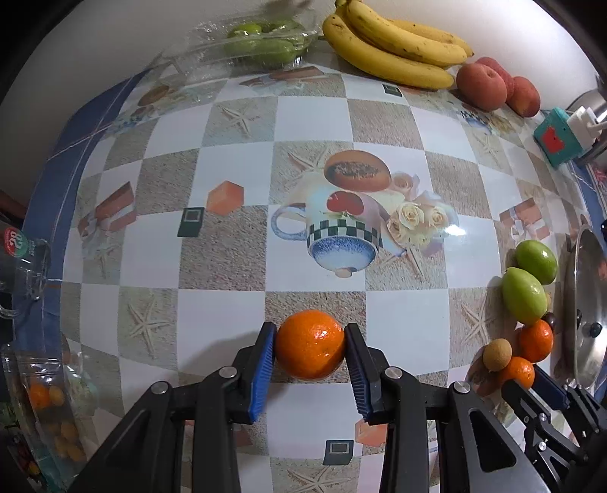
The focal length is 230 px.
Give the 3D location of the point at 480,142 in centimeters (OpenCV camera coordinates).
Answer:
(19.6, -14.1, 18.0)

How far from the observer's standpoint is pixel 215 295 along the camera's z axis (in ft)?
0.495

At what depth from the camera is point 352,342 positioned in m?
0.095

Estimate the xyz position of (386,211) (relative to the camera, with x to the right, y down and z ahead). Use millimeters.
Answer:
(58, -41, 162)

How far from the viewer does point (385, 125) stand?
17.7 centimetres

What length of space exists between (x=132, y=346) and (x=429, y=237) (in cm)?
25.1

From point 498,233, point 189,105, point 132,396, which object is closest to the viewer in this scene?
point 132,396

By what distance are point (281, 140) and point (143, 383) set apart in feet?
0.755

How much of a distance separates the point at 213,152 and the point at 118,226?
0.112m

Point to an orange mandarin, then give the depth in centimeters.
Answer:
(310, 344), 9.6 centimeters

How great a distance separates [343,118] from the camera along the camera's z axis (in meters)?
0.178

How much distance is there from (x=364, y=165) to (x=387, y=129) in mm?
53

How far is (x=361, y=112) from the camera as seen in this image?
7.10 inches

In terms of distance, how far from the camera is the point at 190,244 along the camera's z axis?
0.157 m

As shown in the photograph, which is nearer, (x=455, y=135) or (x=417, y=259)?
(x=417, y=259)

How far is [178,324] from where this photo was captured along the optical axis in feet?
0.480

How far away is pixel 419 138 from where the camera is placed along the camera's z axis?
0.576 feet

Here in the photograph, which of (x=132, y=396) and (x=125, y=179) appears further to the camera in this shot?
(x=125, y=179)
